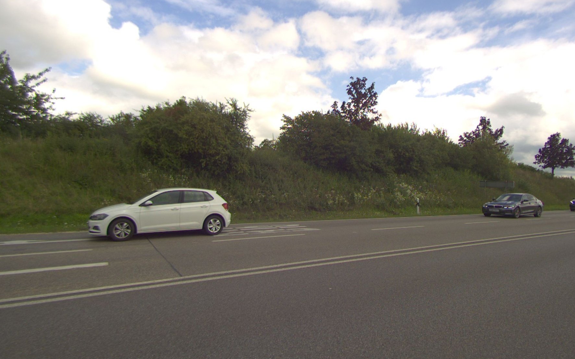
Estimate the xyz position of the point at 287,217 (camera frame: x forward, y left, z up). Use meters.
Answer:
(15.45, 0.00, -1.78)

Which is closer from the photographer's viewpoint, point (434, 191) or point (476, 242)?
point (476, 242)

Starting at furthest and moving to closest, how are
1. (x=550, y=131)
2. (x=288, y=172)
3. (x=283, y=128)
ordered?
(x=550, y=131) > (x=283, y=128) > (x=288, y=172)

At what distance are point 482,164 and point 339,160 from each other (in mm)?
19568

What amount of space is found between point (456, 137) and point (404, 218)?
27406 millimetres

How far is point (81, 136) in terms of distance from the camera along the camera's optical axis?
20469mm

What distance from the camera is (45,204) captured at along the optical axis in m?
13.1

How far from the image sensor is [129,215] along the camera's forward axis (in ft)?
29.3

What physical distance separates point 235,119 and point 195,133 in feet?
8.96

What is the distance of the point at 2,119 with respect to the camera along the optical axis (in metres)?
19.2

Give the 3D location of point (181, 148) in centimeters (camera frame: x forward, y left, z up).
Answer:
(1776, 583, 167)

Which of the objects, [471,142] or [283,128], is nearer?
[283,128]

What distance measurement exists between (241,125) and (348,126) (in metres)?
8.64

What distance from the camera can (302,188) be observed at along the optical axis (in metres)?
20.4

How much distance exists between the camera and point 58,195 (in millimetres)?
13889

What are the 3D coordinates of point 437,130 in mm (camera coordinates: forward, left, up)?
(44978, -21306, 6653)

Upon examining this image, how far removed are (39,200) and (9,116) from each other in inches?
409

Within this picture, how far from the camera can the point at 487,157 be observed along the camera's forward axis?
33.5 metres

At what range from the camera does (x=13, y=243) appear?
7912mm

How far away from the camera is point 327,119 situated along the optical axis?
24.7 metres

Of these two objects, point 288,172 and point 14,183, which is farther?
point 288,172

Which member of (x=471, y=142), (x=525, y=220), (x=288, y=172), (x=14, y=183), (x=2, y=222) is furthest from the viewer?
(x=471, y=142)

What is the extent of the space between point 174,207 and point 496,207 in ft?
61.7
